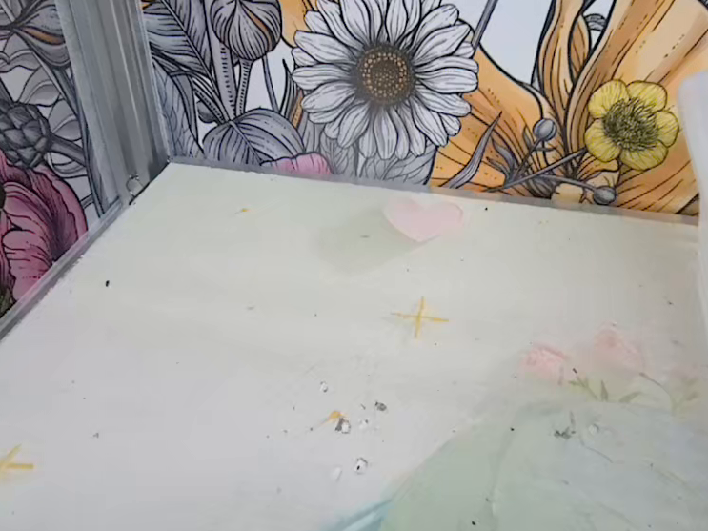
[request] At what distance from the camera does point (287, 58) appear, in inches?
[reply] 18.0 in
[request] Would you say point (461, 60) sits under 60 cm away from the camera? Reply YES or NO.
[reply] YES
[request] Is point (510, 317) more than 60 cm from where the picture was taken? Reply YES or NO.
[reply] NO
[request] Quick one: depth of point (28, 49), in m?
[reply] 0.407 m
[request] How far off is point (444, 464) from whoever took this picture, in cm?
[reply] 26.0 cm
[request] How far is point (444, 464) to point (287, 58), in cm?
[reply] 30.0 cm
